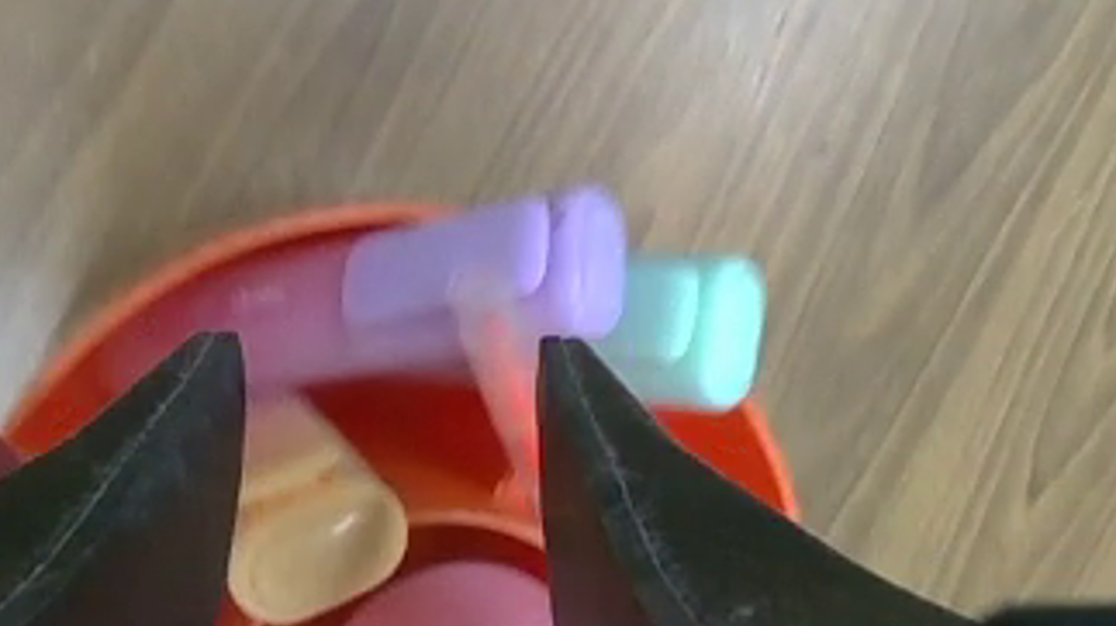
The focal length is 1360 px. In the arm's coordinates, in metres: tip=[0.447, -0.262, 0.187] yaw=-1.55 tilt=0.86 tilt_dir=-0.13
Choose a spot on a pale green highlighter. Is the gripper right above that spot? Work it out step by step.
Pale green highlighter: at (685, 347)
Where the gripper would land: (341, 306)
Gap right in the image ≈ 0.048 m
Gap up in the image ≈ -0.005 m
Image right, in the arm's axes = (cos(yaw), sin(yaw)) = (cos(-1.55), sin(-1.55)) = (0.021, -1.000)
Image up, in the arm's axes = (-sin(yaw), cos(yaw)) = (1.000, 0.021)
Move = gap right · image right + gap up · image up = 0.048 · (0.021, -1.000) + (-0.005) · (1.000, 0.021) = (-0.004, -0.048) m
Target = tip + move = (0.447, -0.262) + (-0.004, -0.048) = (0.443, -0.310) m
Length of the move = √((-0.004)² + (-0.048)²) = 0.048 m
Lined up (within 0.02 m)? 0.048 ≥ 0.02, so no
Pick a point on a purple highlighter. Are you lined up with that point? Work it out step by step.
Purple highlighter: at (354, 306)
Where the gripper would land: (341, 306)
Gap right in the image ≈ 0.002 m
Gap up in the image ≈ 0.000 m
Image right, in the arm's axes = (cos(yaw), sin(yaw)) = (cos(-1.55), sin(-1.55)) = (0.021, -1.000)
Image up, in the arm's axes = (-sin(yaw), cos(yaw)) = (1.000, 0.021)
Move = gap right · image right + gap up · image up = 0.002 · (0.021, -1.000) + 0.000 · (1.000, 0.021) = (0.000, -0.002) m
Target = tip + move = (0.447, -0.262) + (0.000, -0.002) = (0.447, -0.264) m
Length of the move = √(0.000² + (-0.002)²) = 0.002 m
Lined up (within 0.02 m)? 0.002 < 0.02, so yes
